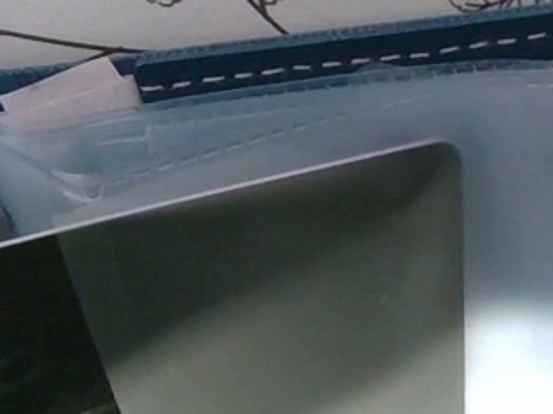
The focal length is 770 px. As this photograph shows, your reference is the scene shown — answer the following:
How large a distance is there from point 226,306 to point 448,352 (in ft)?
0.088

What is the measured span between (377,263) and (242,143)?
0.020 m

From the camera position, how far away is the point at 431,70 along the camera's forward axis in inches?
3.17

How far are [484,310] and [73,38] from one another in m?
0.054

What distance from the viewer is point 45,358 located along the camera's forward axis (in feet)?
0.281

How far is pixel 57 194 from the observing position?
8.7cm

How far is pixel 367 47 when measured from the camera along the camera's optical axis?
8.1cm

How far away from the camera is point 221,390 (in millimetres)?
89

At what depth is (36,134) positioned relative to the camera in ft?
0.284

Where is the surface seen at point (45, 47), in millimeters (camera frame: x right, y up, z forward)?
(-24, 17, 85)

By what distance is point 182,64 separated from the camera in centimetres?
8.4

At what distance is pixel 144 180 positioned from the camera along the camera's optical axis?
0.084 m

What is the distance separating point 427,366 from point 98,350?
0.120 feet

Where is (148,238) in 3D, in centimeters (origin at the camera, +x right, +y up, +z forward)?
(-1.2, -0.3, 8.2)

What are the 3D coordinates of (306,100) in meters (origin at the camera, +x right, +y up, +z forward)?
(0.003, 0.011, 0.082)

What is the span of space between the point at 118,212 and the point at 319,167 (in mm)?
20

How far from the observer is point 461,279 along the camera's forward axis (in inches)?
3.43
